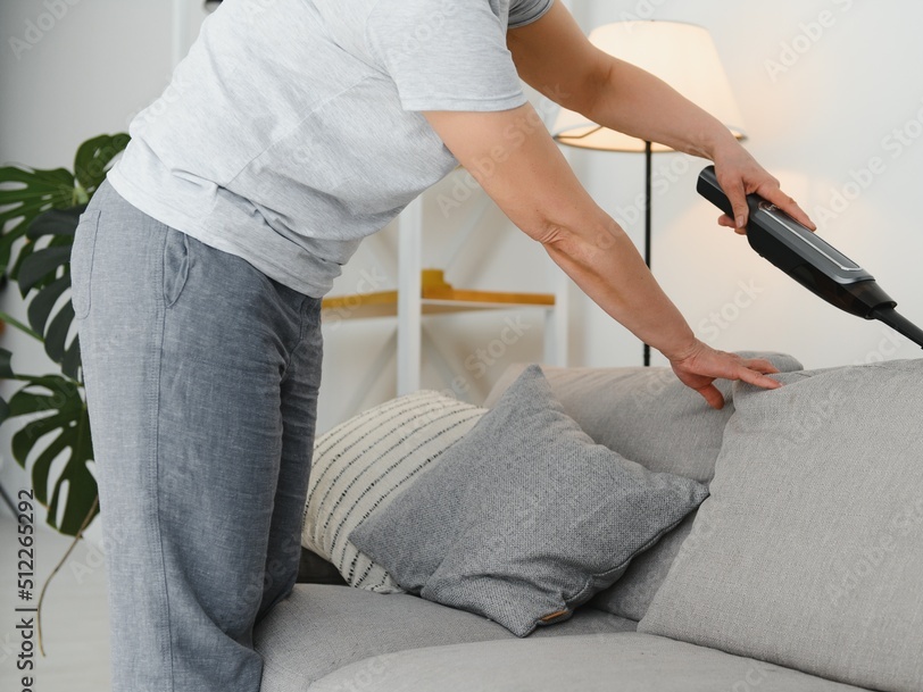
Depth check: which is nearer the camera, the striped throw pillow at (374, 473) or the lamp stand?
striped throw pillow

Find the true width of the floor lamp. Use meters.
0.34

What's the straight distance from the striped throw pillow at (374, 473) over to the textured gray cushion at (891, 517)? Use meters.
0.99

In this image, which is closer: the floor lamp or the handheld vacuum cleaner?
handheld vacuum cleaner

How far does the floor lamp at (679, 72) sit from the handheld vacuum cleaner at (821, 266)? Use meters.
1.01

